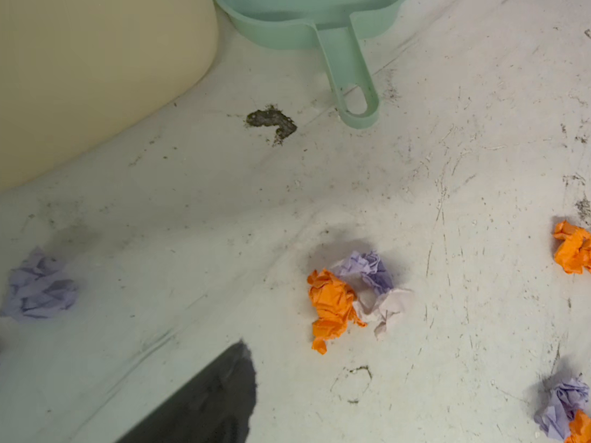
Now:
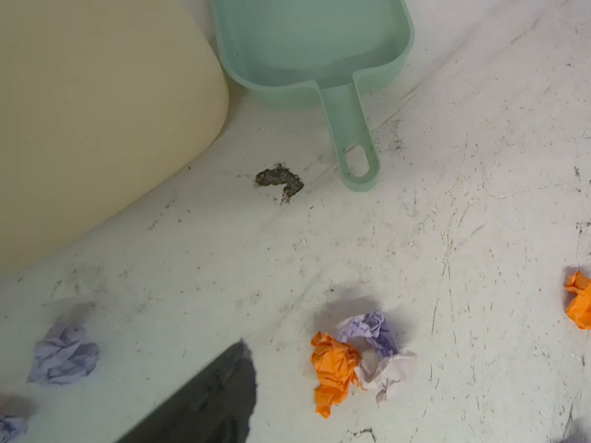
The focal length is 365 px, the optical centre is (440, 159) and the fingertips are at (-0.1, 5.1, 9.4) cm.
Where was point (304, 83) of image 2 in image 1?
[302, 20]
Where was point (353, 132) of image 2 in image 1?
[352, 73]
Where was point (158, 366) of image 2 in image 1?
[143, 303]
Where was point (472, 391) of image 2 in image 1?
[466, 330]
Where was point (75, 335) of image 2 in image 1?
[53, 265]
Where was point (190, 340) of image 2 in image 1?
[178, 278]
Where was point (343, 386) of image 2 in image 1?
[342, 319]
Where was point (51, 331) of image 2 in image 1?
[26, 262]
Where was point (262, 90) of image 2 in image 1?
[259, 26]
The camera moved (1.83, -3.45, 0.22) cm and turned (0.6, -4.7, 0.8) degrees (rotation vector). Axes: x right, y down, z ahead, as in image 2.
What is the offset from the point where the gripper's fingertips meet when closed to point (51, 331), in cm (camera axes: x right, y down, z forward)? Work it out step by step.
Match in image 1: (26, 262)
Lens distortion: small
Corrected for the turn = (26, 262) rotated by (-0.6, 4.7, -0.8) degrees = (89, 263)
Parallax in y = 263 - 331 = -68 px
Pixels from centre = 263 - 159 = 104 px
Depth = (focal length * move down - pixels from centre * move ahead) / parallax = (365 * (-3.45) - 104 * 0.22) / (-68) = (-1259.25 - 22.88) / (-68) = -1282.13 / (-68) = 18.9 cm
Right of the camera ~ -20.2 cm
Down from the camera ~ 8.3 cm
Offset = (right, down, depth) - fingertips = (-20.2, 8.3, 18.9) - (-0.1, 5.1, 9.4) = (-20.1, 3.2, 9.5) cm
Between the fingers? no
